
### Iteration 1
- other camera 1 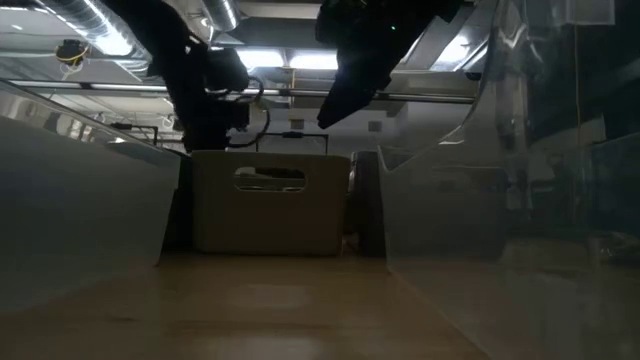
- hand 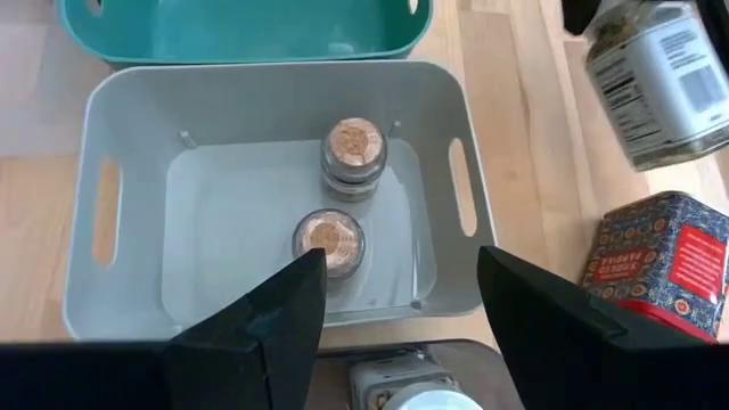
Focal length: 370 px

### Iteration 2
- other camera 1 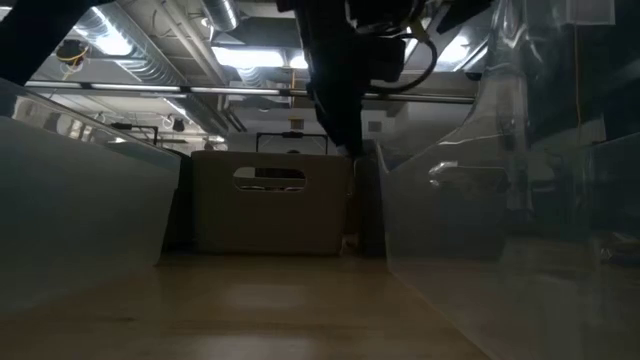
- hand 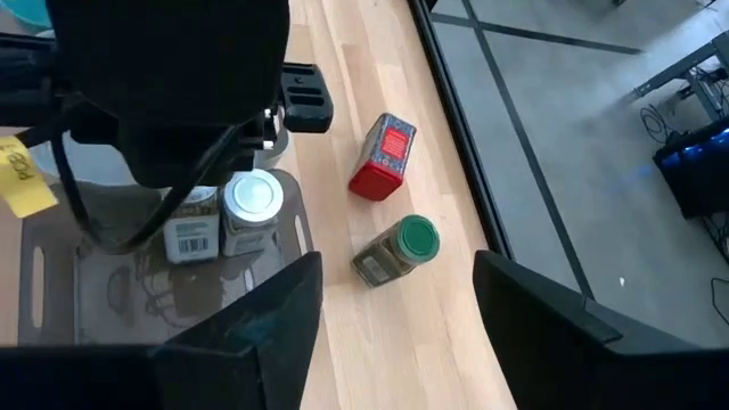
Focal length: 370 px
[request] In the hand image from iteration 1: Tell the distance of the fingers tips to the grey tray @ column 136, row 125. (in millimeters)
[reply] 181 millimetres in a straight line.
